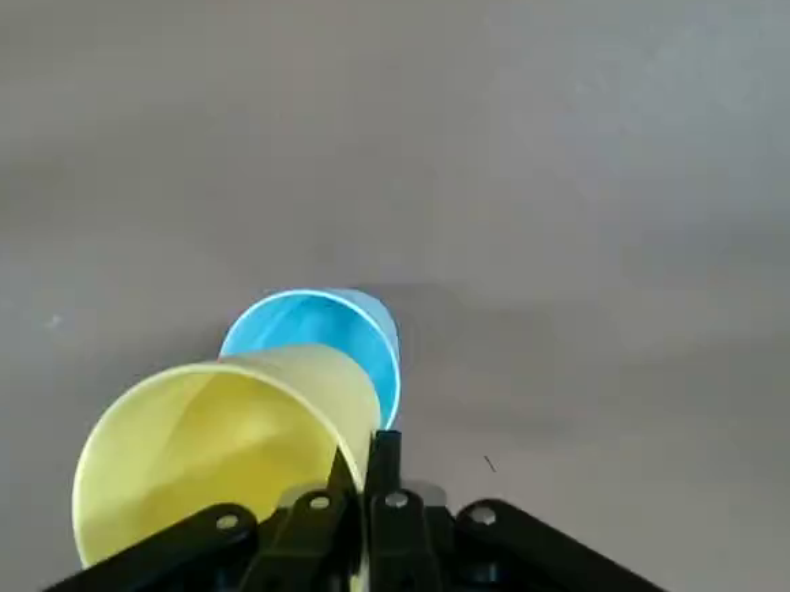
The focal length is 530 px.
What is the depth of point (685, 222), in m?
0.274
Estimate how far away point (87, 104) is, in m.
0.303
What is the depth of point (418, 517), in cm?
10.3
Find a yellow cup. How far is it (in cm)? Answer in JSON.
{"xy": [243, 429], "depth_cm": 18.3}
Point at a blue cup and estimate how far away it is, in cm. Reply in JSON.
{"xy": [342, 319], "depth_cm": 29.4}
